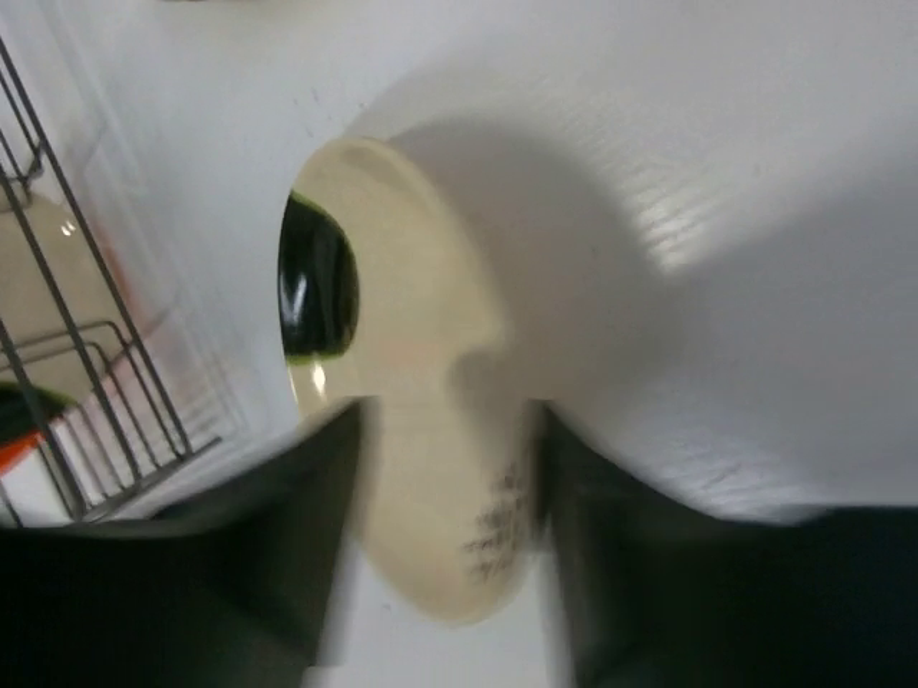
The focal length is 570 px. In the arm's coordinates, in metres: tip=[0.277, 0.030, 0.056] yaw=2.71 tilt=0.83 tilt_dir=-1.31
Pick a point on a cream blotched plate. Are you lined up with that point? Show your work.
Cream blotched plate: at (396, 300)
Going straight down, the gripper lands at: (519, 376)
Error right in the image ≈ -0.045 m
Error up in the image ≈ 0.021 m
Image right, in the arm's axes = (cos(yaw), sin(yaw)) = (cos(2.71), sin(2.71)) = (-0.908, 0.418)
Image up, in the arm's axes = (-sin(yaw), cos(yaw)) = (-0.418, -0.908)
Move = error right × image right + error up × image up = -0.045 × (-0.908, 0.418) + 0.021 × (-0.418, -0.908) = (0.032, -0.038) m
Target = tip + move = (0.277, 0.030) + (0.032, -0.038) = (0.309, -0.008) m
Distance to move = √(0.032² + (-0.038)²) = 0.050 m
Lined up (within 0.02 m)? 0.050 ≥ 0.02, so no
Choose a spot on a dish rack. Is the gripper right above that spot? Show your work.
Dish rack: at (138, 426)
Going straight down, the gripper lands at: (519, 376)
Error right in the image ≈ -0.271 m
Error up in the image ≈ -0.084 m
Image right, in the arm's axes = (cos(yaw), sin(yaw)) = (cos(2.71), sin(2.71)) = (-0.908, 0.418)
Image up, in the arm's axes = (-sin(yaw), cos(yaw)) = (-0.418, -0.908)
Move = error right × image right + error up × image up = -0.271 × (-0.908, 0.418) + (-0.084) × (-0.418, -0.908) = (0.281, -0.037) m
Target = tip + move = (0.277, 0.030) + (0.281, -0.037) = (0.558, -0.007) m
Distance to move = √(0.281² + (-0.037)²) = 0.283 m
Lined up (within 0.02 m)? 0.283 ≥ 0.02, so no
